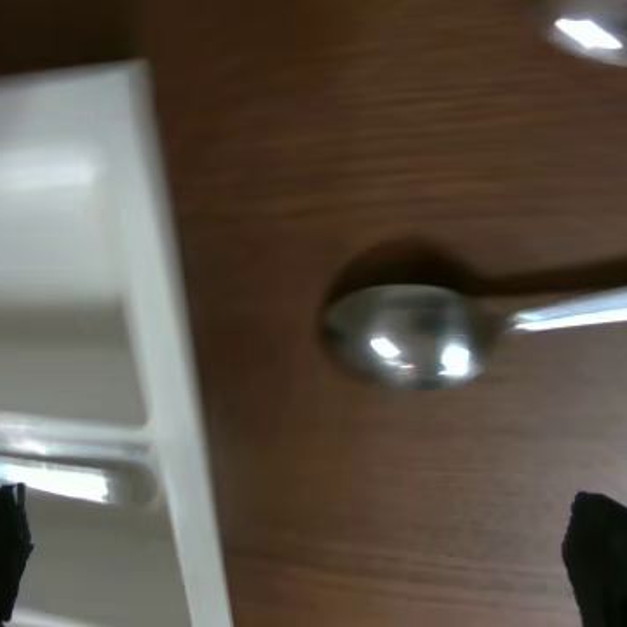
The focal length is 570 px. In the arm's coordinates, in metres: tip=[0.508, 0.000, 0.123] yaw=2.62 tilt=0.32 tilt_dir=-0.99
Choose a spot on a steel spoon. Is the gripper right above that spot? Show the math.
Steel spoon: at (410, 333)
Where the gripper would land: (387, 317)
Gap right in the picture ≈ 0.009 m
Gap up in the picture ≈ -0.005 m
Picture right, in the arm's axes = (cos(yaw), sin(yaw)) = (cos(2.62), sin(2.62)) = (-0.867, 0.498)
Picture up, in the arm's axes = (-sin(yaw), cos(yaw)) = (-0.498, -0.867)
Move = gap right * picture right + gap up * picture up = 0.009 * (-0.867, 0.498) + (-0.005) * (-0.498, -0.867) = (-0.005, 0.009) m
Goal = tip + move = (0.508, 0.000) + (-0.005, 0.009) = (0.503, 0.009) m
Length of the move = sqrt((-0.005)^2 + 0.009^2) = 0.010 m
Lined up (within 0.02 m)? 0.010 < 0.02, so yes
